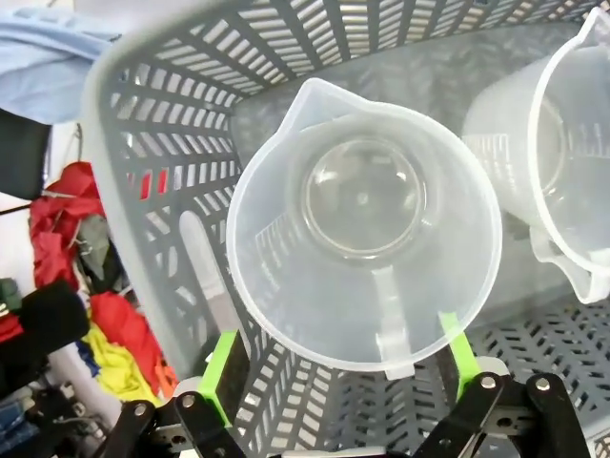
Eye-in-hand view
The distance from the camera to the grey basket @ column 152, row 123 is 13.9 cm.
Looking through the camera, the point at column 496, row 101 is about 13.7 cm away.
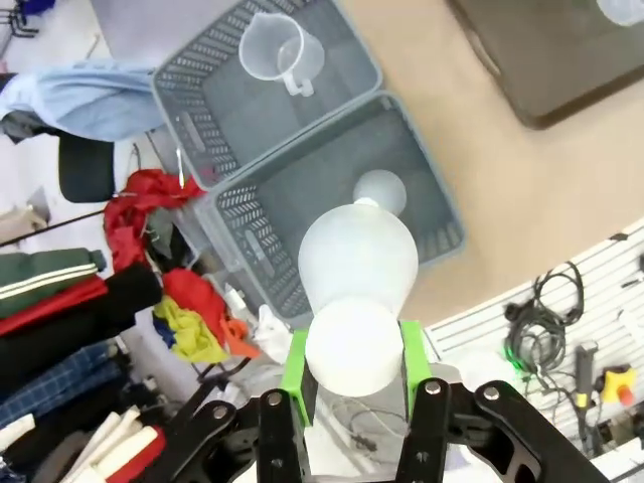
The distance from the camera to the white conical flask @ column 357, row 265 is 18.2 cm.
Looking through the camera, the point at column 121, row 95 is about 124.1 cm away.
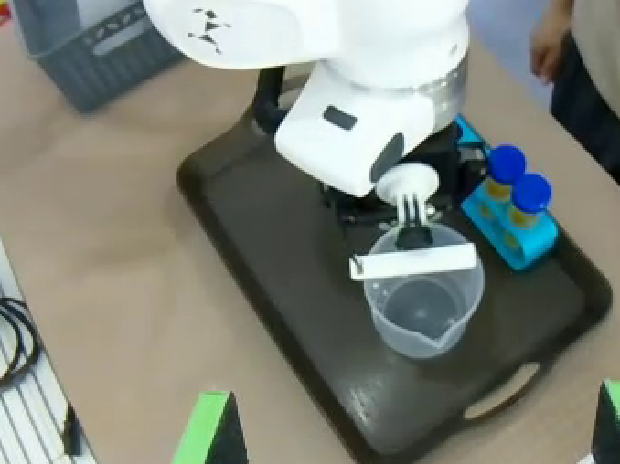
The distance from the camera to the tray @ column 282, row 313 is 64.4 cm.
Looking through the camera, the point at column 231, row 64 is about 33.9 cm away.
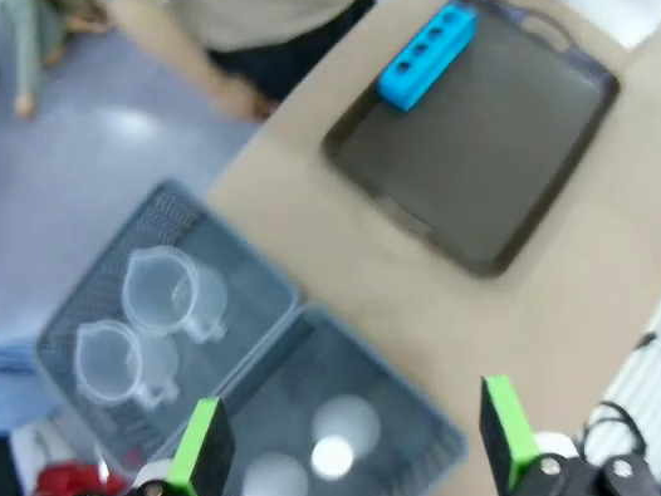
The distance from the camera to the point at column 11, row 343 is 123.1 cm.
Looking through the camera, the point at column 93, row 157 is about 173.9 cm away.
